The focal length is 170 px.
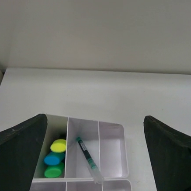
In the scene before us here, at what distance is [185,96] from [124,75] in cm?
16.2

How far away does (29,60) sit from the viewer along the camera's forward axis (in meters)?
0.44

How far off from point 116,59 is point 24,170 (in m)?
0.35

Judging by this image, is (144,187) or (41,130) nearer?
(41,130)

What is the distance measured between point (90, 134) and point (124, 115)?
0.10 meters

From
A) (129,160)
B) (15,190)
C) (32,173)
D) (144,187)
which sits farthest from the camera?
(129,160)

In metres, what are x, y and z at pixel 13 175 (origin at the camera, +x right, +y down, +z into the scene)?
(-0.046, 0.045, 0.096)

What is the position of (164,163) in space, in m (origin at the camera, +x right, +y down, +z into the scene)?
(0.042, 0.041, 0.100)

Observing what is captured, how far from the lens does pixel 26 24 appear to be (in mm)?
342

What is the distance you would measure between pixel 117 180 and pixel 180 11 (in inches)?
12.08

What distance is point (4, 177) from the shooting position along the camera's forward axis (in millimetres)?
87

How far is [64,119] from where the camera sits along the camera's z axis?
289 millimetres

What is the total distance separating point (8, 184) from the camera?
3.59 inches

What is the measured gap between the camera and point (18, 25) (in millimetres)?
346

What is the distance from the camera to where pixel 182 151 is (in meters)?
0.08

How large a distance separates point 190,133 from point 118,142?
0.543ft

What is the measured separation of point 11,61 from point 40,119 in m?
0.37

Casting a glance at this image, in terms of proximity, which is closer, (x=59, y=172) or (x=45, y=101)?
(x=59, y=172)

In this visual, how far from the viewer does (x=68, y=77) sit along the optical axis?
0.46 metres

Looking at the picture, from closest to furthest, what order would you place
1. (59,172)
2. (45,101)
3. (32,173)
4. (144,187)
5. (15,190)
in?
(15,190) < (32,173) < (59,172) < (144,187) < (45,101)

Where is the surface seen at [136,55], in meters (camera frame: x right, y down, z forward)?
(0.098, -0.095, 0.403)

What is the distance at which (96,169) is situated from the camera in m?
0.27

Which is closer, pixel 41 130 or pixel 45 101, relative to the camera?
pixel 41 130
